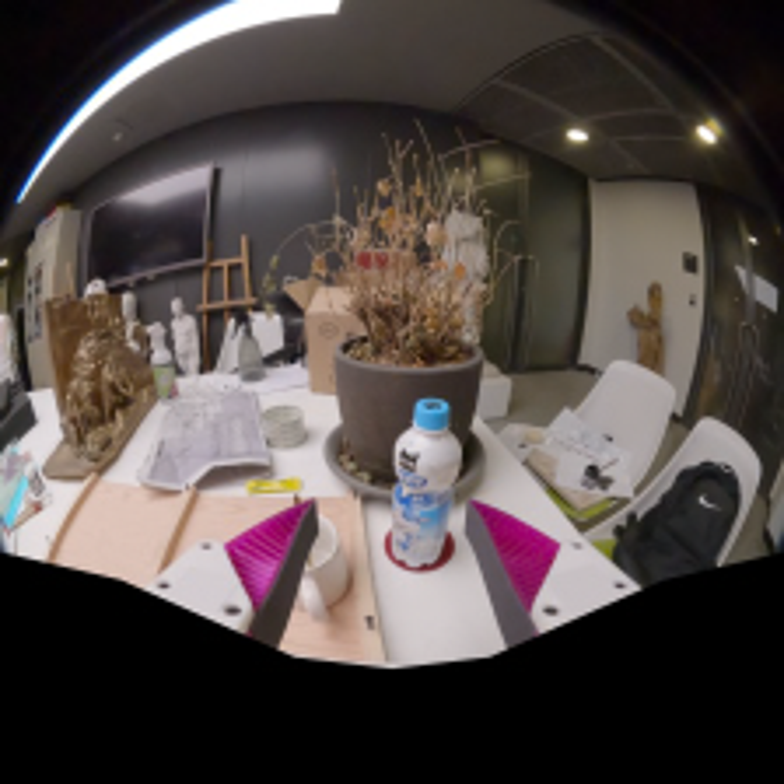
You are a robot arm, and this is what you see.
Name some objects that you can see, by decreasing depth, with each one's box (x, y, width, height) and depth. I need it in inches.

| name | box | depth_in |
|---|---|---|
| wooden easel | [196, 234, 63, 137] | 83.5 |
| white chair | [574, 360, 102, 126] | 36.5 |
| cardboard box | [304, 287, 60, 109] | 28.2 |
| white plastic bottle | [147, 322, 31, 80] | 25.5 |
| white plastic bottle | [392, 399, 70, 168] | 10.2 |
| white mug | [298, 514, 52, 109] | 9.8 |

